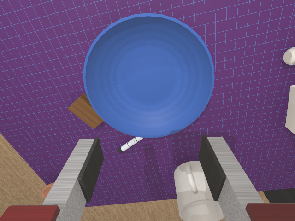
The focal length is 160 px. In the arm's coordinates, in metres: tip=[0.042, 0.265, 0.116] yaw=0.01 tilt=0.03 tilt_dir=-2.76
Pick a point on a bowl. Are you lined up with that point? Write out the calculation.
Bowl: at (148, 75)
Spot straight below the gripper: (151, 76)
Error right in the picture: about -0.004 m
Error up in the picture: about 0.001 m
Picture right, in the arm's axes = (cos(yaw), sin(yaw)) = (cos(0.01), sin(0.01)) = (1.000, 0.010)
Picture up, in the arm's axes = (-sin(yaw), cos(yaw)) = (-0.010, 1.000)
Move = error right * picture right + error up * picture up = -0.004 * (1.000, 0.010) + 0.001 * (-0.010, 1.000) = (-0.004, 0.001) m
New position = tip + move = (0.042, 0.265) + (-0.004, 0.001) = (0.038, 0.266) m
Distance to move = sqrt((-0.004)^2 + 0.001^2) = 0.004 m
Lined up (within 0.02 m)? 0.004 < 0.02, so yes
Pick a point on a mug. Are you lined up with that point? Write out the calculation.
Mug: at (197, 194)
Spot straight below the gripper: (151, 76)
Error right in the picture: about 0.081 m
Error up in the picture: about -0.197 m
Picture right, in the arm's axes = (cos(yaw), sin(yaw)) = (cos(0.01), sin(0.01)) = (1.000, 0.010)
Picture up, in the arm's axes = (-sin(yaw), cos(yaw)) = (-0.010, 1.000)
Move = error right * picture right + error up * picture up = 0.081 * (1.000, 0.010) + (-0.197) * (-0.010, 1.000) = (0.083, -0.196) m
New position = tip + move = (0.042, 0.265) + (0.083, -0.196) = (0.125, 0.069) m
Distance to move = sqrt(0.083^2 + (-0.196)^2) = 0.213 m
Lined up (within 0.02 m)? 0.213 >= 0.02, so no
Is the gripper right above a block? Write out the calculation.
Block: at (85, 111)
Spot straight below the gripper: (151, 76)
Error right in the picture: about -0.112 m
Error up in the picture: about -0.055 m
Picture right, in the arm's axes = (cos(yaw), sin(yaw)) = (cos(0.01), sin(0.01)) = (1.000, 0.010)
Picture up, in the arm's axes = (-sin(yaw), cos(yaw)) = (-0.010, 1.000)
Move = error right * picture right + error up * picture up = -0.112 * (1.000, 0.010) + (-0.055) * (-0.010, 1.000) = (-0.111, -0.056) m
New position = tip + move = (0.042, 0.265) + (-0.111, -0.056) = (-0.069, 0.209) m
Distance to move = sqrt((-0.111)^2 + (-0.056)^2) = 0.124 m
Lined up (within 0.02 m)? 0.124 >= 0.02, so no
